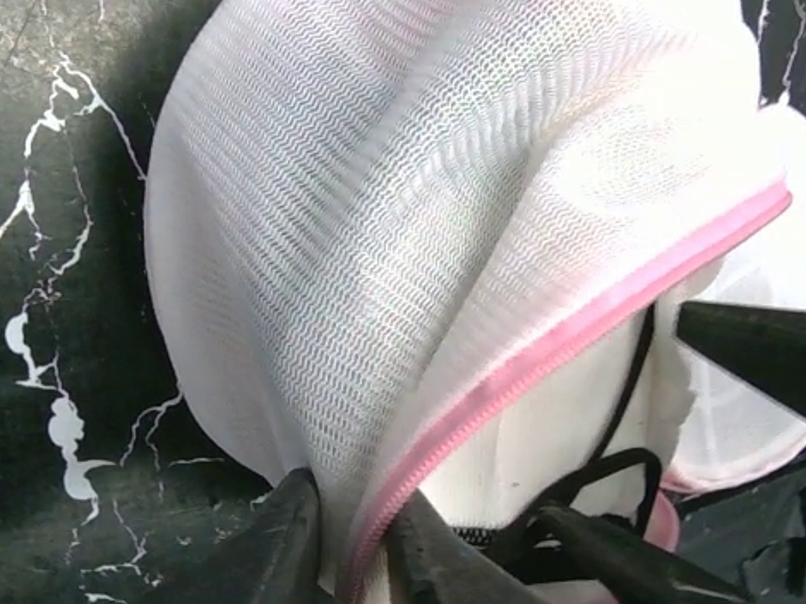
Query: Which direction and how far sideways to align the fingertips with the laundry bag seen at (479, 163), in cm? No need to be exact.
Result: Right 2cm
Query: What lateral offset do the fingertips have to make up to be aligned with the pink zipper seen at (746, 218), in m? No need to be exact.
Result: Right 0.07m
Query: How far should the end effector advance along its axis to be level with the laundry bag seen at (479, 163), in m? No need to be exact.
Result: 0.03m
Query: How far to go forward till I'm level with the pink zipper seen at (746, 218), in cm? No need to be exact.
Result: 2cm
